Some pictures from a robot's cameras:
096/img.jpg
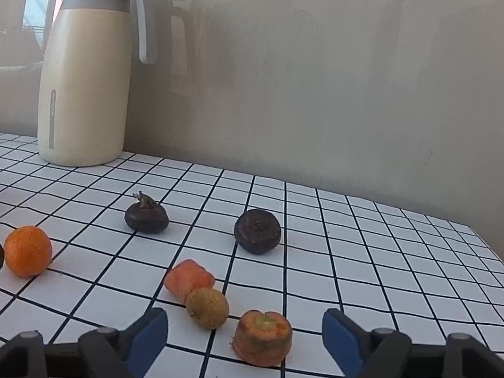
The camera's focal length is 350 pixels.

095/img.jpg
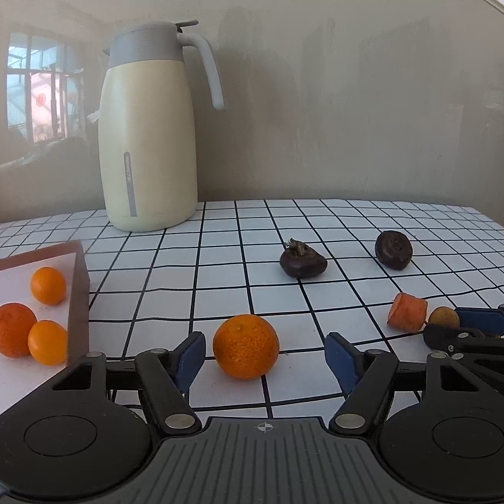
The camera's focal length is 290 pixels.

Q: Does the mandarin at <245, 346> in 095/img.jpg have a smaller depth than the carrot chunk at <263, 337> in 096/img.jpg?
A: yes
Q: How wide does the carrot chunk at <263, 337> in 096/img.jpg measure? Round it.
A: 3 cm
